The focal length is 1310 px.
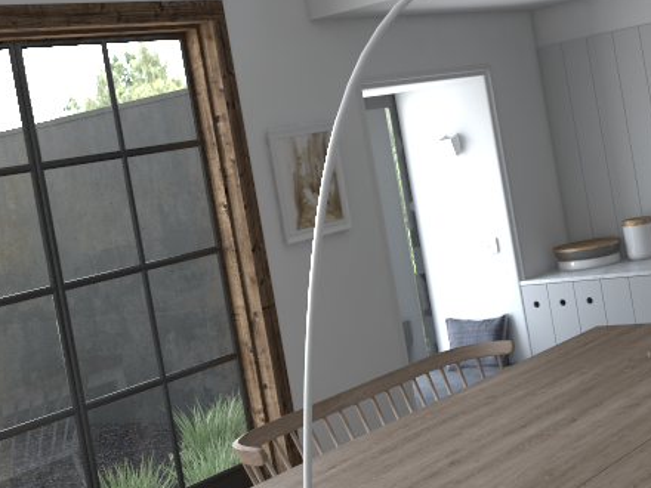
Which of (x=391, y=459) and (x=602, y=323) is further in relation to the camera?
(x=602, y=323)

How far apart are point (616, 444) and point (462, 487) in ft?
1.38

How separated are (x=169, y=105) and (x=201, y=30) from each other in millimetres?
332

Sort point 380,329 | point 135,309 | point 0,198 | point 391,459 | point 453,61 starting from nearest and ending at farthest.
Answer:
point 391,459 → point 0,198 → point 135,309 → point 380,329 → point 453,61

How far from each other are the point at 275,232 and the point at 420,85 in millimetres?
1514

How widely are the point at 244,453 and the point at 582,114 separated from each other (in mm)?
3871

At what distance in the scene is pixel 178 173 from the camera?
5.13m

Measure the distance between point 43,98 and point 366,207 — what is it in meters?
1.67

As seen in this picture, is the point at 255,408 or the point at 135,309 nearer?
the point at 135,309

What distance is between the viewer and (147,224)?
16.3 feet

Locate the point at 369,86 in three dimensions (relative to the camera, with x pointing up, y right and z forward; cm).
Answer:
(71, 20, 589)

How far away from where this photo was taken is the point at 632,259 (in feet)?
22.0

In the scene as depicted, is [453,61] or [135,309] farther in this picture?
[453,61]

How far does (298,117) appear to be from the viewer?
548cm

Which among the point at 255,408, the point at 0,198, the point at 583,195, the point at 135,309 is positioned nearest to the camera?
the point at 0,198

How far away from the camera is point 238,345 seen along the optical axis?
5.30 m

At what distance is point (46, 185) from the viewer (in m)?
4.63

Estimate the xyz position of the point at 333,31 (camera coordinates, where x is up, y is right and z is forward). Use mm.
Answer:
(935, 33, 5717)

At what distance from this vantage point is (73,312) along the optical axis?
4680 millimetres

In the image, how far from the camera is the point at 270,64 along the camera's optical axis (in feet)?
17.6

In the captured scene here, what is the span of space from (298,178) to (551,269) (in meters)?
2.07

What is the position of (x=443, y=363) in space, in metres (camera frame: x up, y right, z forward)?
(-0.42, 0.42, 4.63)

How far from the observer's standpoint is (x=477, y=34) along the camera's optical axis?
661 cm
